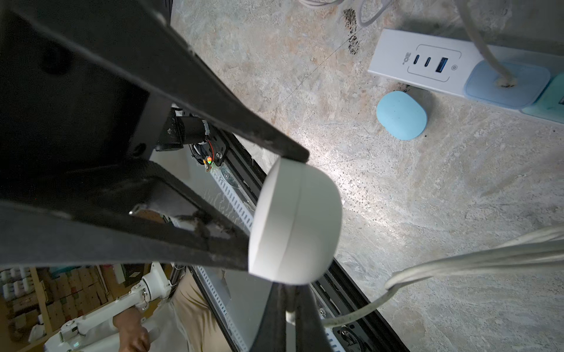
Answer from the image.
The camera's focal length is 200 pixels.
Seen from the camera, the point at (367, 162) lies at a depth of 0.29 m.
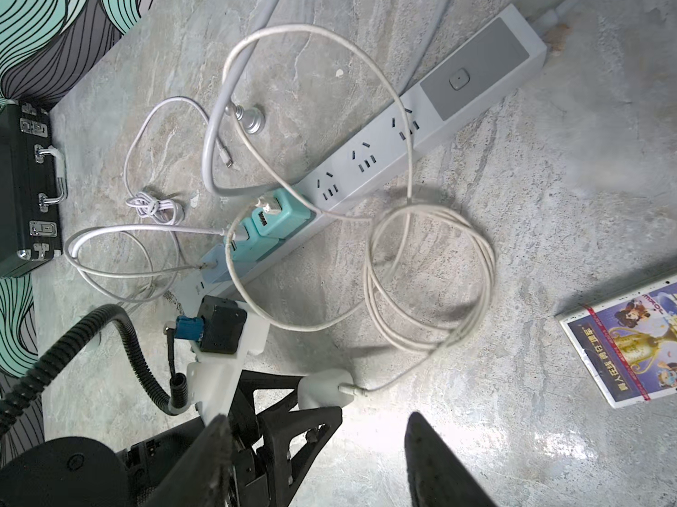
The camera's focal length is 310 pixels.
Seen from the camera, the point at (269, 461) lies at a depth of 0.21 m.
